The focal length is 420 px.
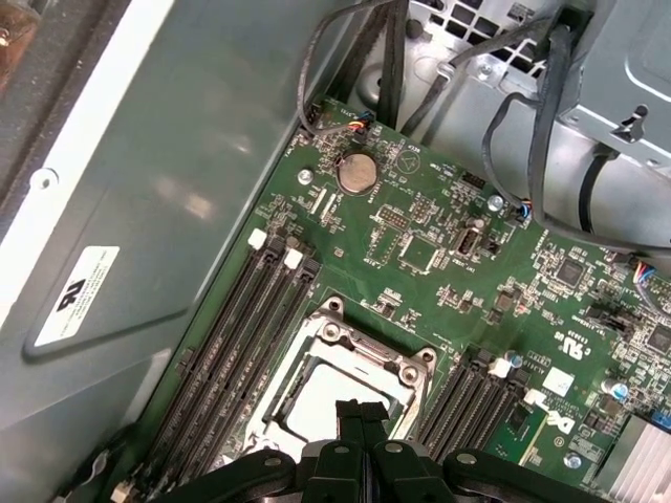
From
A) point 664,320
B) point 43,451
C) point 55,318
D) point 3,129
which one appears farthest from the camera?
point 664,320

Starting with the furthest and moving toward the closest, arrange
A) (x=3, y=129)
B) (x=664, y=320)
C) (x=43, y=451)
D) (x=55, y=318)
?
(x=664, y=320) > (x=43, y=451) > (x=55, y=318) > (x=3, y=129)

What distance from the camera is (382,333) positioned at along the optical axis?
21.9 centimetres

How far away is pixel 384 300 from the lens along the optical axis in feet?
0.720

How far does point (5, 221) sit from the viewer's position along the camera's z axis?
0.074m

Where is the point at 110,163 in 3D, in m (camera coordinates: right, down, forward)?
(-0.053, -0.022, 0.097)

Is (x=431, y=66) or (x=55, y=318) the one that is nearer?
(x=55, y=318)

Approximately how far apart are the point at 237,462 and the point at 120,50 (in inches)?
3.70

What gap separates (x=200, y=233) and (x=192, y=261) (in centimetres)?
1.6

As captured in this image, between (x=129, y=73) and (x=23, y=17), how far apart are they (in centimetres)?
24.1

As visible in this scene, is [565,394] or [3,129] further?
[565,394]

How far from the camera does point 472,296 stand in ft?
0.714

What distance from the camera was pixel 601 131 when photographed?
141 millimetres

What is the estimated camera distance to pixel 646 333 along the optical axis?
214 millimetres

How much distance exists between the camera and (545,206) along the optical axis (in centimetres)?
23.0

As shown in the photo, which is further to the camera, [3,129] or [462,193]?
[462,193]

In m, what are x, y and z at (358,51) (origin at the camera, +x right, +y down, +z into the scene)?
(0.013, -0.116, 0.234)

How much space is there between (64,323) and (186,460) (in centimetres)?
14.2

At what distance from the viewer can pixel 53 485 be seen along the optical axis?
0.178 m

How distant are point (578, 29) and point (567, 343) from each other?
148 mm

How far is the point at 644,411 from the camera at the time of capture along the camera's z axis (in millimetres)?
214

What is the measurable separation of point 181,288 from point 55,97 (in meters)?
0.127

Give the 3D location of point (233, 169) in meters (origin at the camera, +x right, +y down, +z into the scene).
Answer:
(-0.043, -0.037, 0.175)
